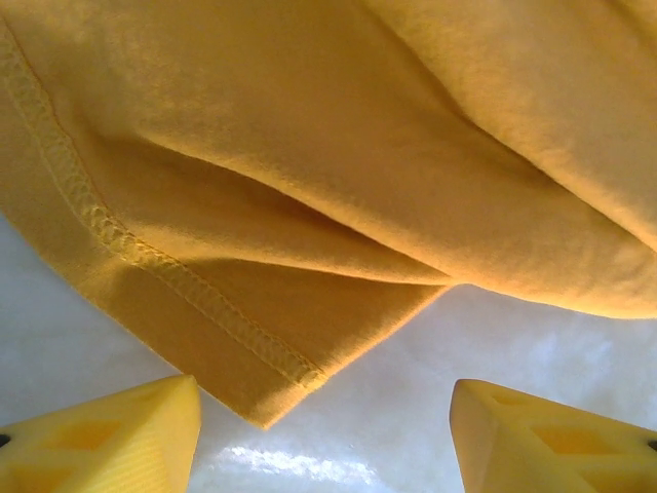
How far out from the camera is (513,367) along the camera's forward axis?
14.4 centimetres

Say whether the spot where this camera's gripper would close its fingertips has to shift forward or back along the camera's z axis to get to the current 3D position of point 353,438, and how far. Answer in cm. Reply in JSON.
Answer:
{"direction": "forward", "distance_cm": 2.9}

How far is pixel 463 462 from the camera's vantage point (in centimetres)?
8.7

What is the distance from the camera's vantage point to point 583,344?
0.511ft

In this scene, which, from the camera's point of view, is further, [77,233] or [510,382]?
[510,382]

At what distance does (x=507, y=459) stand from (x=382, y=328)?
0.178 ft

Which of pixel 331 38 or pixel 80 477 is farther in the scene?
pixel 331 38

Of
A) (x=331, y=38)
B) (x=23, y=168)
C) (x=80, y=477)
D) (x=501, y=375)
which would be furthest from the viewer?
(x=501, y=375)

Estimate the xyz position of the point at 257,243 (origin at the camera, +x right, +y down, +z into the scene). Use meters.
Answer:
(-0.017, -0.002, 0.105)

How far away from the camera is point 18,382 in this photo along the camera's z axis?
0.093 metres

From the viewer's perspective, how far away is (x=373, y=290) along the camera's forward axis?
119mm

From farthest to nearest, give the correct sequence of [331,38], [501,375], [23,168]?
1. [501,375]
2. [331,38]
3. [23,168]

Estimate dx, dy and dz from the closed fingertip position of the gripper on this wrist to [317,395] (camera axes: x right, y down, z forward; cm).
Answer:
(-0.2, 0.8, 2.4)

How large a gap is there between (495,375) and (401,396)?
0.038 metres

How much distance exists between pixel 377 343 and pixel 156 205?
7.1 cm

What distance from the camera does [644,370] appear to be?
0.168 metres

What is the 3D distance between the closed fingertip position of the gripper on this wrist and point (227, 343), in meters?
0.029

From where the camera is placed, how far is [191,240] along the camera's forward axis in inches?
3.96

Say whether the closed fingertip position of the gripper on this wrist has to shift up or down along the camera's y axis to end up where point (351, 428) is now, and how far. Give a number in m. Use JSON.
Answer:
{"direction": "down", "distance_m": 0.020}

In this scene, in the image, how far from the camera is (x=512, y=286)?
0.396 ft

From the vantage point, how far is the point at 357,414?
0.402ft

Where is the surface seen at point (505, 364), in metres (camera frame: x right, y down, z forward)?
(0.065, 0.040, 0.142)

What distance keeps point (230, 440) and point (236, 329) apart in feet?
0.105

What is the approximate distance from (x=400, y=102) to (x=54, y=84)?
0.089 metres

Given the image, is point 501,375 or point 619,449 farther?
point 501,375

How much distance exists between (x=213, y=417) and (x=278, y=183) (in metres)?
0.065

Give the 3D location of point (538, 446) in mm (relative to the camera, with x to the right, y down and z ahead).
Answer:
(34, 31, 62)
